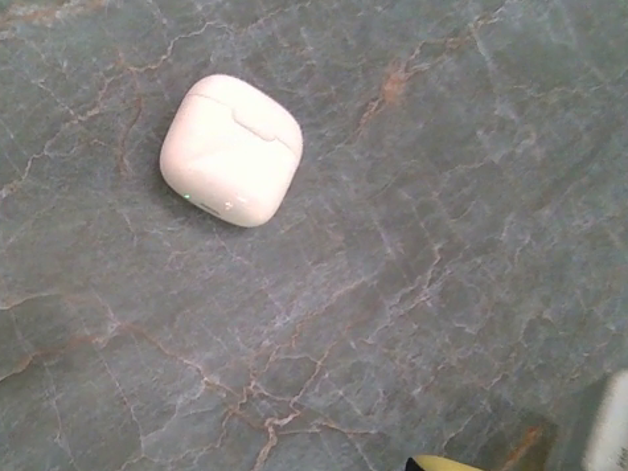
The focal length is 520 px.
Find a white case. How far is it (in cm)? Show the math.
Location: (232, 148)
Endpoints: (173, 121), (291, 179)
Size in pixels = √((291 − 173)² + (179 − 121)²) = 131 px
Real size ≈ 4.4 cm
Depth = focal length × real size / size in pixels = 520 × 4.4 / 131 = 17.5 cm
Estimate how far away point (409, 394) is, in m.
0.211
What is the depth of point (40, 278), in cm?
16.1
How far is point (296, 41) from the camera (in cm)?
20.7
